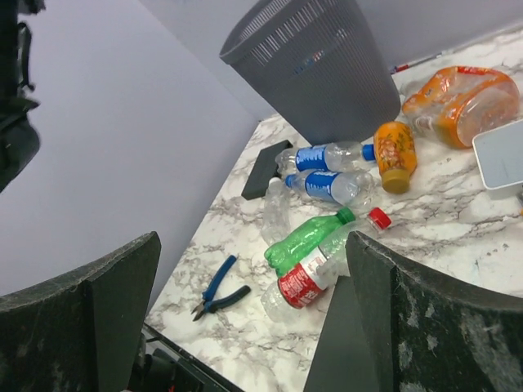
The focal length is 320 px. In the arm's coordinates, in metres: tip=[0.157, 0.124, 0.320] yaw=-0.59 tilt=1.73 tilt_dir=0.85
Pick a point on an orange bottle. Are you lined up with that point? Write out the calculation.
Orange bottle: pixel (395, 151)
Where the gripper would land if lowered vertically: below the picture
Gap right in the picture ≈ 0.071 m
Gap up in the picture ≈ 0.325 m
Picture right, in the arm's axes = (cos(yaw), sin(yaw)) = (cos(-0.59), sin(-0.59)) = (0.831, -0.556)
Picture up, in the arm's axes = (-sin(yaw), cos(yaw)) = (0.556, 0.831)
Move = gap right × picture right + gap up × picture up = 0.071 × (0.831, -0.556) + 0.325 × (0.556, 0.831) = (0.240, 0.231) m
New position = tip + move = (0.157, 0.124) + (0.240, 0.231) = (0.397, 0.355) m
Distance to move = √(0.240² + 0.231²) = 0.333 m
Lined up (within 0.02 m)? 0.333 ≥ 0.02, so no
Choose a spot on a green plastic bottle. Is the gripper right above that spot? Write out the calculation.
Green plastic bottle: pixel (283, 253)
Where the gripper would land if lowered vertically: below the picture
Gap right in the picture ≈ -0.147 m
Gap up in the picture ≈ 0.242 m
Picture right, in the arm's axes = (cos(yaw), sin(yaw)) = (cos(-0.59), sin(-0.59)) = (0.831, -0.556)
Picture up, in the arm's axes = (-sin(yaw), cos(yaw)) = (0.556, 0.831)
Move = gap right × picture right + gap up × picture up = -0.147 × (0.831, -0.556) + 0.242 × (0.556, 0.831) = (0.012, 0.283) m
New position = tip + move = (0.157, 0.124) + (0.012, 0.283) = (0.169, 0.407) m
Distance to move = √(0.012² + 0.283²) = 0.283 m
Lined up (within 0.02 m)? 0.283 ≥ 0.02, so no
